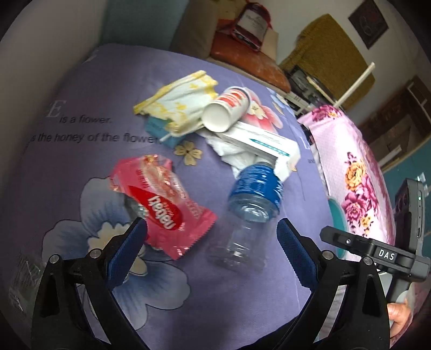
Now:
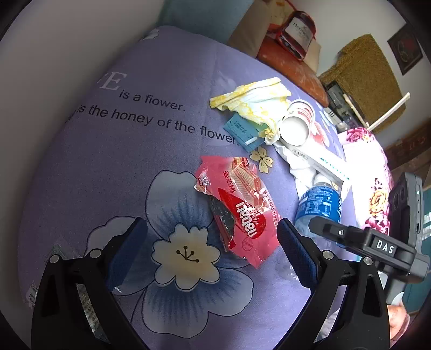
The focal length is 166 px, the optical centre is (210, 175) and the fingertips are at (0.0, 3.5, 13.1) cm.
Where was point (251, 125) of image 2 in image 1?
[163, 122]
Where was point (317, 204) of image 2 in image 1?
[249, 182]
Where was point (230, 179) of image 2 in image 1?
[143, 176]
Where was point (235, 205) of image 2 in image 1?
[147, 199]
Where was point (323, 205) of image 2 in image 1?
[255, 182]
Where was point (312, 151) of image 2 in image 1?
[241, 134]
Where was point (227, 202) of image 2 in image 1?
[139, 197]
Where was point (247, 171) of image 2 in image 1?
[156, 166]
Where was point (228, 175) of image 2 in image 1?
[141, 173]
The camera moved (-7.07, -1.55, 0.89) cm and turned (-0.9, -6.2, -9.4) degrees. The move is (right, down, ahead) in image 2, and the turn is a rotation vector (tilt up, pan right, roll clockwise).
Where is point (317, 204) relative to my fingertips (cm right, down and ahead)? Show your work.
In image 1: (249, 182)
Lens distortion: too large to triangulate
Estimated depth ≈ 16.5 cm
Right of the camera ≈ 12.6 cm
Down from the camera ≈ 3.5 cm
From the fingertips = (right, down, depth) - fingertips = (12.6, 3.5, 16.5) - (0.0, 3.5, 13.1) = (12.6, 0.0, 3.4) cm
Is that point where the fingertips would close? no
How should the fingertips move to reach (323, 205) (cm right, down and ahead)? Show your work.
In image 1: (255, 182)
Lens distortion: too large to triangulate
Estimated depth ≈ 16.1 cm
Right of the camera ≈ 13.3 cm
Down from the camera ≈ 3.5 cm
From the fingertips = (right, down, depth) - fingertips = (13.3, 3.5, 16.1) - (0.0, 3.5, 13.1) = (13.3, 0.0, 3.0) cm
Is that point where the fingertips would close? no
